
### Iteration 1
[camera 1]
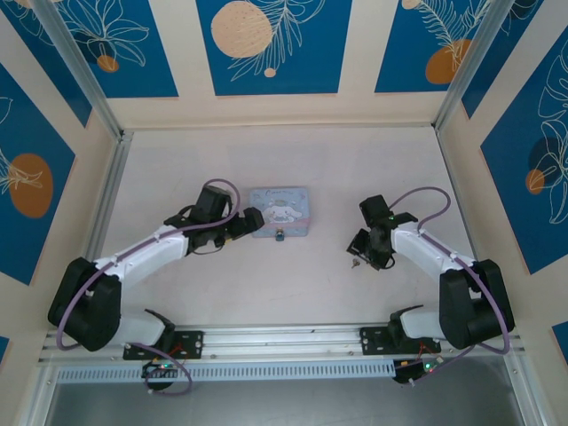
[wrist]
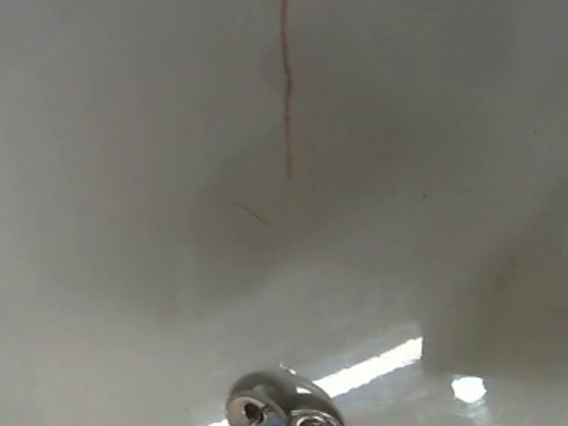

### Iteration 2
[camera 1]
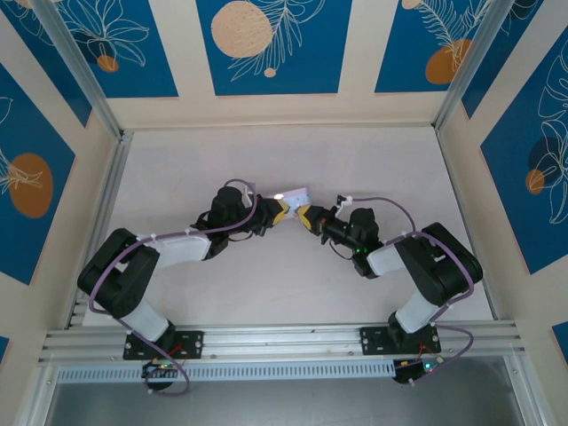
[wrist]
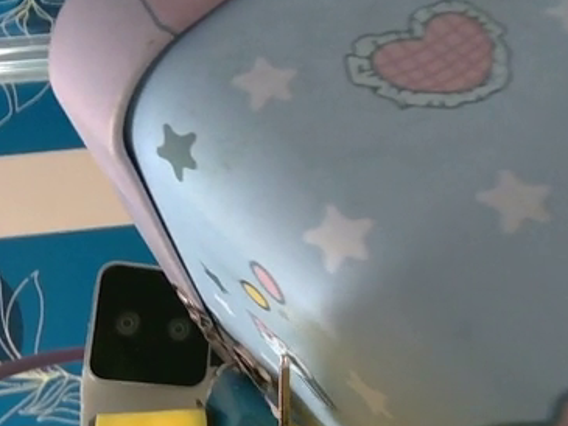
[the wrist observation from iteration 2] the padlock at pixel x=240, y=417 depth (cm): 12.1
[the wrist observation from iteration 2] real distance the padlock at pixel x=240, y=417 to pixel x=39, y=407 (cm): 68.9
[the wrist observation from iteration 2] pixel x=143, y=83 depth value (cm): 7.7
